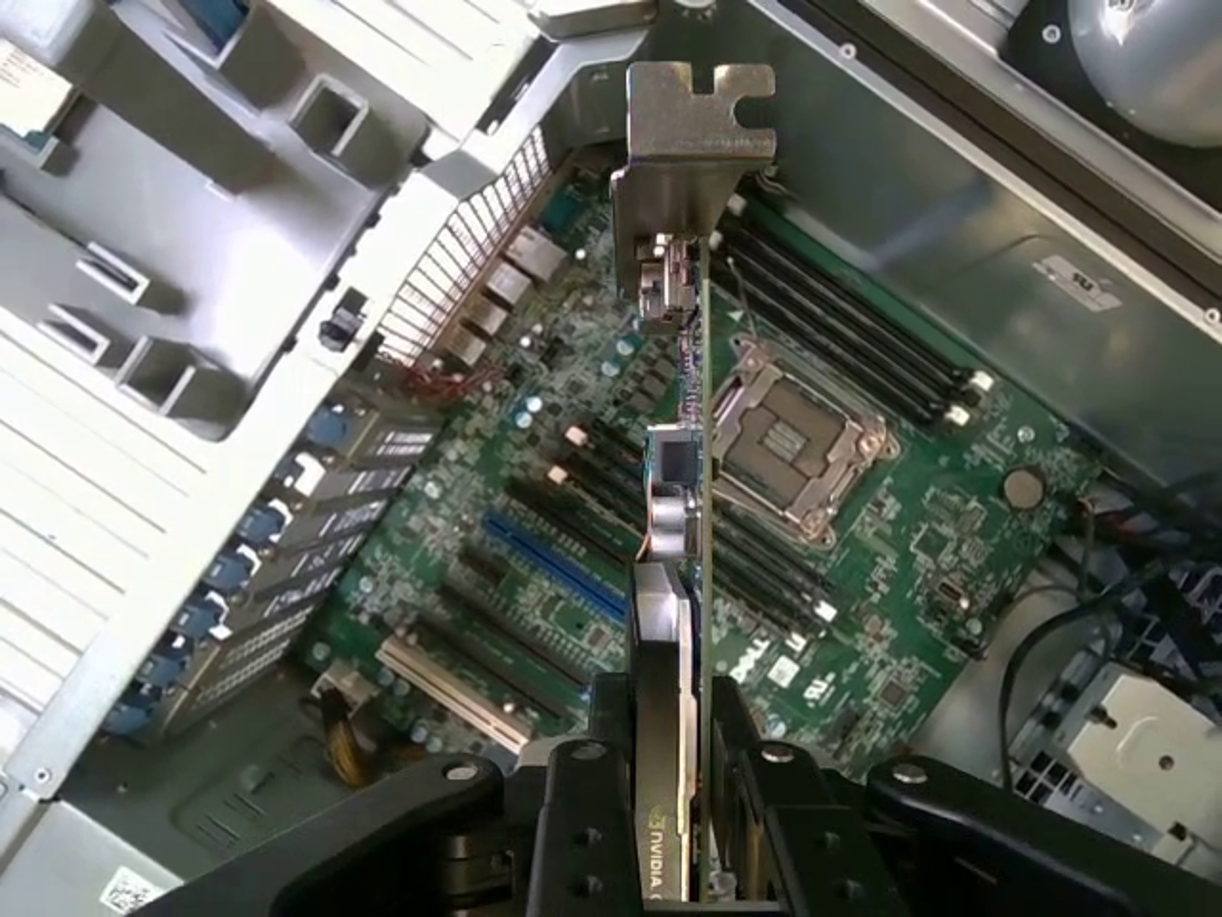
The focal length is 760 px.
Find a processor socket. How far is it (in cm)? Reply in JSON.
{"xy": [795, 444], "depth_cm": 37.4}
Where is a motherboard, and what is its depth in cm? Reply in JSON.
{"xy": [898, 486], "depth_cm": 37.7}
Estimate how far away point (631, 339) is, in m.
0.371
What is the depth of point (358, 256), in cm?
22.5
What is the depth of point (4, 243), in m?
0.385
